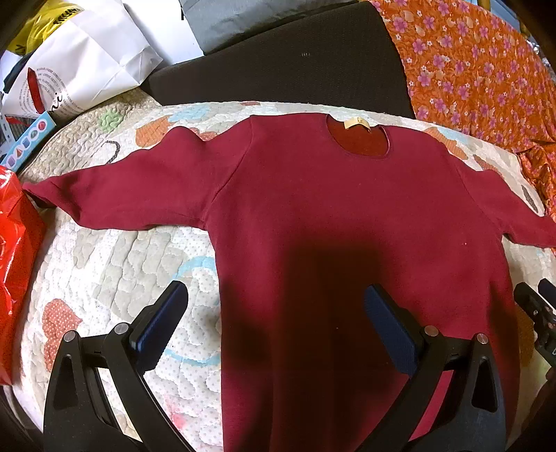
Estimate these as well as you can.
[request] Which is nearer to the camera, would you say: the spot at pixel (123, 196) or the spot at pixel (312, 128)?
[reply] the spot at pixel (123, 196)
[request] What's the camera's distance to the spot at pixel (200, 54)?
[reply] 417 millimeters
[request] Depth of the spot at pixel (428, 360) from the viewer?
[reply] 49 millimeters
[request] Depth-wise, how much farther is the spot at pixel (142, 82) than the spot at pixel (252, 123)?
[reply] 108 millimeters
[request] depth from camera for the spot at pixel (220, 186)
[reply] 205 millimeters
